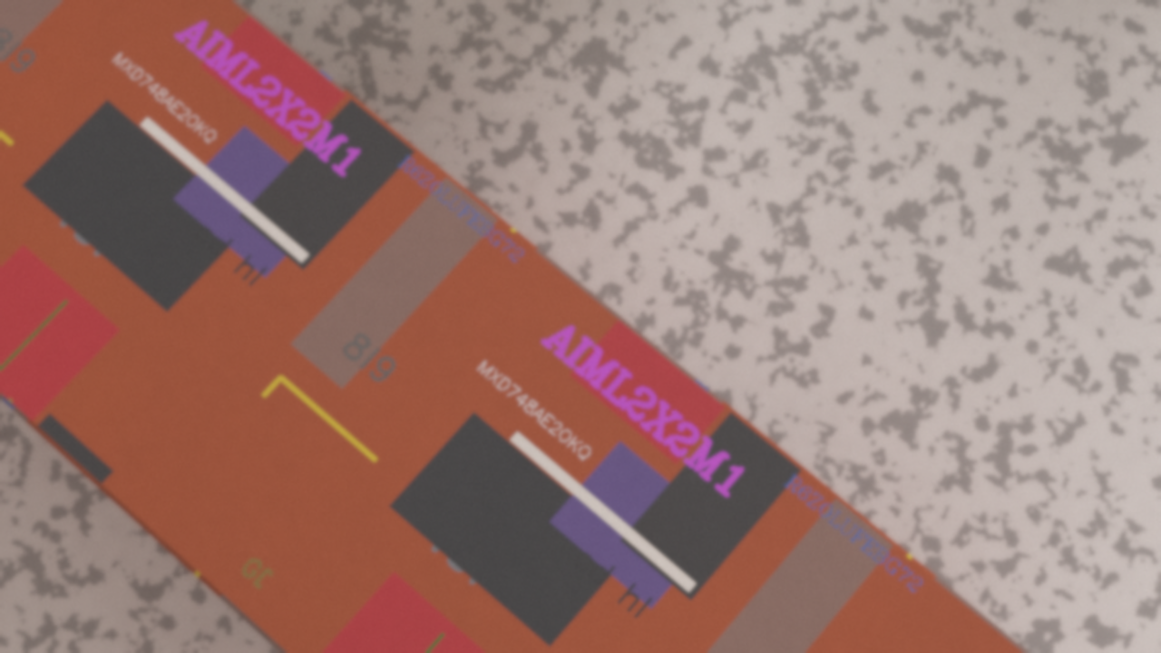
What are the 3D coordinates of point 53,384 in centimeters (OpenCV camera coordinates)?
(-8.0, 0.9, 28.9)

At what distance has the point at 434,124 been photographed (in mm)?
370

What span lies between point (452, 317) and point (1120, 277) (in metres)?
0.140

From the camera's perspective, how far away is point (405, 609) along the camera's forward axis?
0.279 meters

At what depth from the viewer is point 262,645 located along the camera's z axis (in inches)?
13.49

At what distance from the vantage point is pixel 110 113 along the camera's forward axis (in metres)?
0.301

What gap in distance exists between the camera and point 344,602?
0.279 meters

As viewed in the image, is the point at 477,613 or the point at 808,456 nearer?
the point at 477,613

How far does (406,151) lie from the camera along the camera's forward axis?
0.299 metres

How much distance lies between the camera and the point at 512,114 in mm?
370

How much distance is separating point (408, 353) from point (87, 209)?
0.183 ft

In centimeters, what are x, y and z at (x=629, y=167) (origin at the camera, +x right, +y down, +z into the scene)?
(0.9, -3.1, 36.7)

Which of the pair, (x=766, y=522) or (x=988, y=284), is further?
(x=988, y=284)

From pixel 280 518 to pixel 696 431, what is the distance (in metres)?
0.063

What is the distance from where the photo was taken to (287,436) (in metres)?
0.286

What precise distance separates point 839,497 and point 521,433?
4.8 cm

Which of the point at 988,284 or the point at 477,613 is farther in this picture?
the point at 988,284

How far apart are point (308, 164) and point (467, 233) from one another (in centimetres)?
2.8

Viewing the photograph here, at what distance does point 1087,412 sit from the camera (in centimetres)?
35.2

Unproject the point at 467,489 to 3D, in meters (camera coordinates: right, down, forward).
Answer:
(-0.017, 0.024, 0.284)
